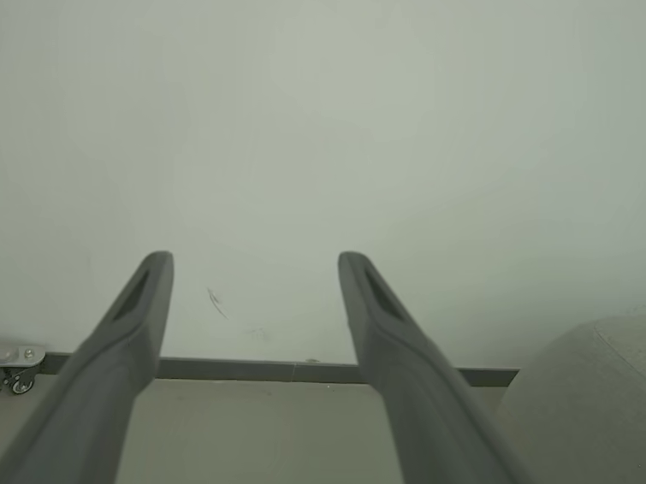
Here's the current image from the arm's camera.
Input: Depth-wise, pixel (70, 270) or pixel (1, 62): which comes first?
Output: Pixel (1, 62).
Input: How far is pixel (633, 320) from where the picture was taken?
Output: Roughly 57.1 cm.
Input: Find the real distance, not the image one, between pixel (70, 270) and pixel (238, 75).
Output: Roughly 40.2 cm.
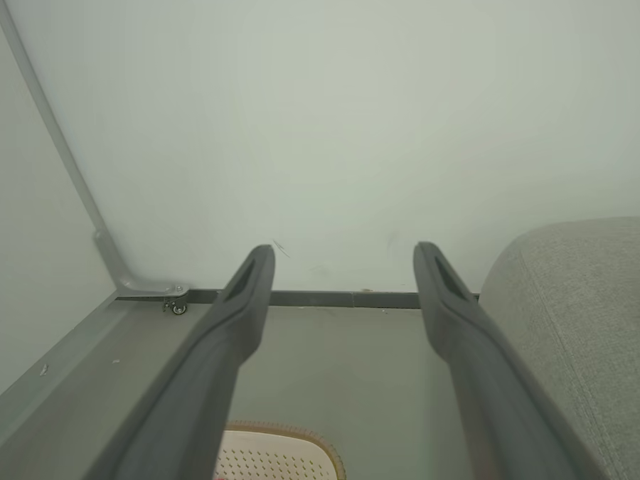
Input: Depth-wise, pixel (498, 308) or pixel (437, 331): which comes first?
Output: Pixel (437, 331).
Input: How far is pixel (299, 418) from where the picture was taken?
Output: Roughly 63.6 cm.
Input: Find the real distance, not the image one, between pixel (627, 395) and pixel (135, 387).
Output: Roughly 82.7 cm.
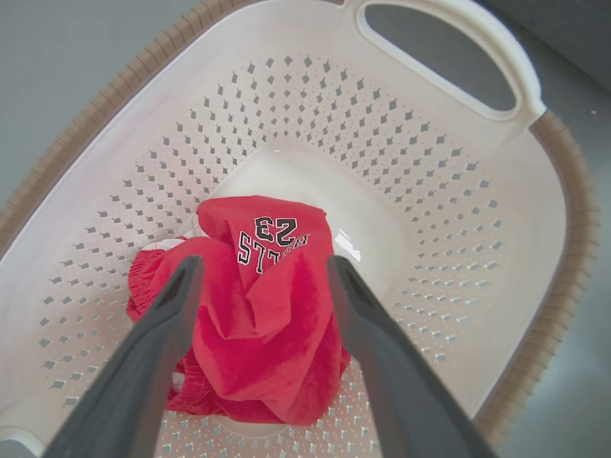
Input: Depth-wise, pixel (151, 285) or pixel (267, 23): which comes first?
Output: Pixel (267, 23).
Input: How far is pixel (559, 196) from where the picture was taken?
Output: Roughly 16.1 cm.
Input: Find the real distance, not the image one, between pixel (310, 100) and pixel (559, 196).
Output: Roughly 16.6 cm.
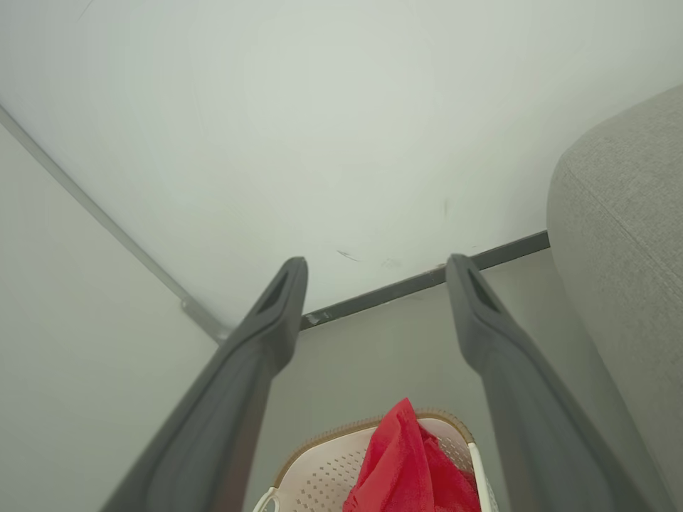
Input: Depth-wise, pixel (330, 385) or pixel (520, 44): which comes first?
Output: Pixel (520, 44).
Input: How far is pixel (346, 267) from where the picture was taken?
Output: Roughly 87.6 cm.
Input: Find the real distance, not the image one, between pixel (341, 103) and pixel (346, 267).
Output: Roughly 38.6 cm.
